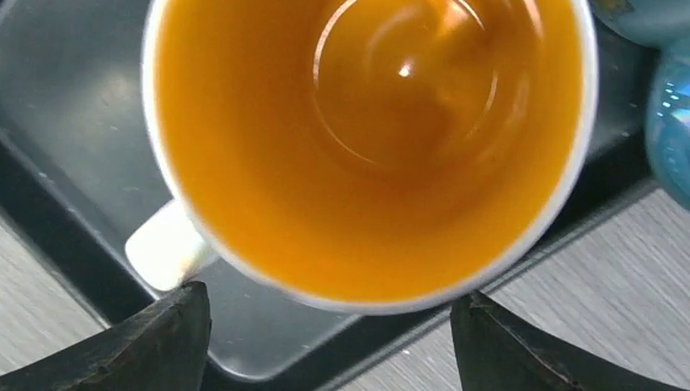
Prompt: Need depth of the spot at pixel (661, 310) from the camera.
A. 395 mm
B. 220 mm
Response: B.

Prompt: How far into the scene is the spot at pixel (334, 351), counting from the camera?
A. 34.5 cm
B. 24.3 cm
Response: B.

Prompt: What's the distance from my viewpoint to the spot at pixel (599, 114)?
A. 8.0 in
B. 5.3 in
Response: A.

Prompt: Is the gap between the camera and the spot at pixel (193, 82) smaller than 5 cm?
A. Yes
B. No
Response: B.

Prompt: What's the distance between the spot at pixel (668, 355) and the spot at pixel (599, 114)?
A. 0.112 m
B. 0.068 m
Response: A.

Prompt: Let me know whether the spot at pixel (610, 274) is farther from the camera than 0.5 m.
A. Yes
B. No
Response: B.

